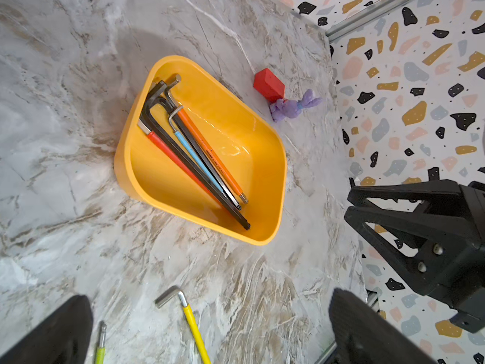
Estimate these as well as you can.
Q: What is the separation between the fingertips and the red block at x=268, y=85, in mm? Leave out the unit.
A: 410
